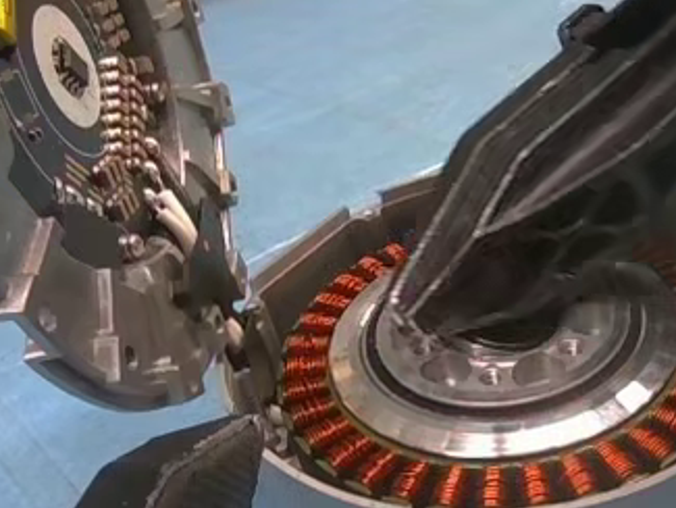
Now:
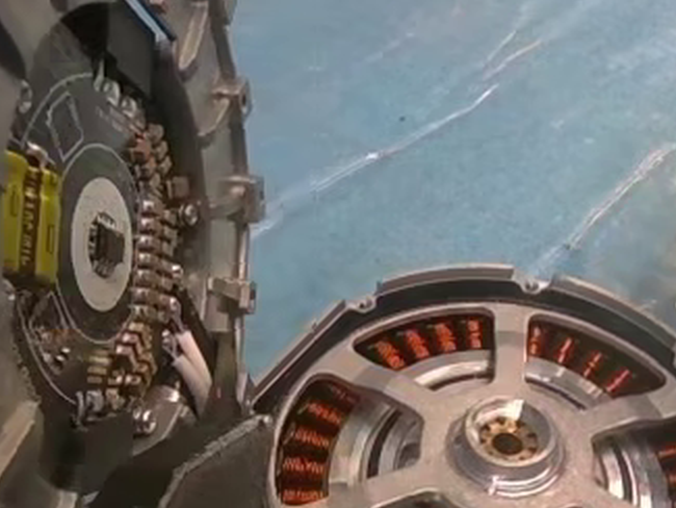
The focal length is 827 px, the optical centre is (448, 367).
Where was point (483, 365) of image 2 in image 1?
hidden
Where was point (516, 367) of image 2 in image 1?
hidden
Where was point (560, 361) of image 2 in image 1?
hidden
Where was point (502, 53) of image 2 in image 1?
hidden
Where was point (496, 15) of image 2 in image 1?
hidden
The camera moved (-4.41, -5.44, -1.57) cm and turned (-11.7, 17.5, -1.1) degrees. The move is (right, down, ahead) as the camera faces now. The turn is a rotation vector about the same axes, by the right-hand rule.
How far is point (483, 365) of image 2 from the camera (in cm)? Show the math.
Match in image 1: hidden, so can't triangulate
Depth by eye ~ 16.3 cm
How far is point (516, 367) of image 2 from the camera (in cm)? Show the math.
Match in image 1: hidden, so can't triangulate
Depth by eye ~ 16.1 cm
